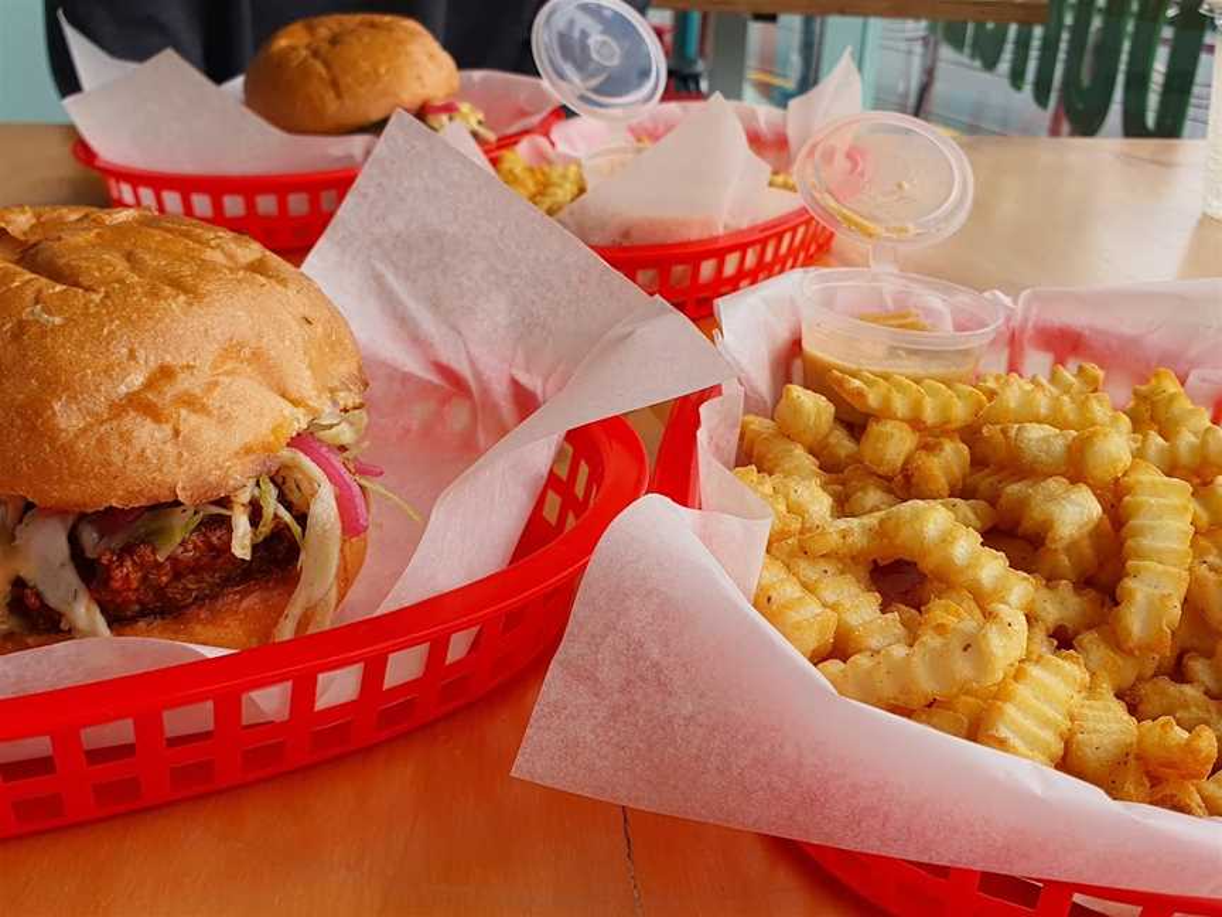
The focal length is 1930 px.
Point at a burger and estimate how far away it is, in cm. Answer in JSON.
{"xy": [355, 75], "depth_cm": 100.0}
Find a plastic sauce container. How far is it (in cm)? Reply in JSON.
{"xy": [887, 220], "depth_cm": 76.1}
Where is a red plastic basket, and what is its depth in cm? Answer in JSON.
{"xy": [251, 197], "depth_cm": 90.2}
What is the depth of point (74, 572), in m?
0.61
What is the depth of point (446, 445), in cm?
73.8
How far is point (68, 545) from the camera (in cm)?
61.6
